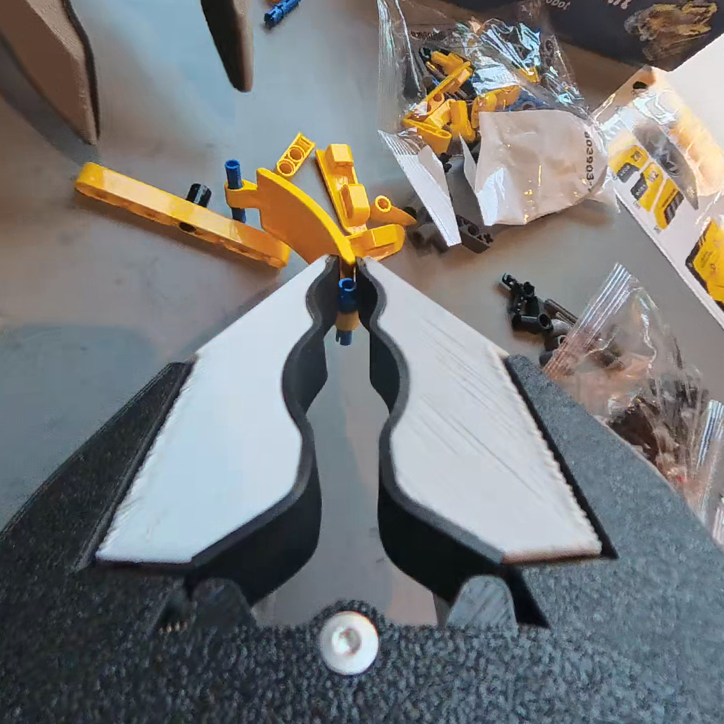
Give me the range from the camera to pixel column 247, row 88. Give it in inches. Leave out the unit. -> 6.5
Give me the range from the camera to pixel column 276, row 25. Give it in inches. Leave out the unit. -> 8.1
Give me the range from the camera to pixel column 672, row 345. Give it in inches. Leave out the unit. -> 9.6
Give me the range from the camera to pixel column 597, row 433. Give it in inches. Leave out the unit. -> 3.3
Give me the range from the camera to pixel column 621, row 175. Give it in inches. Leave out the unit. -> 11.3
Give me the range from the camera to pixel column 149, row 375. Give it in inches. Leave out the unit. -> 6.2
please estimate depth for pixel column 398, row 395
Give it in inches. Leave out the unit. -> 3.7
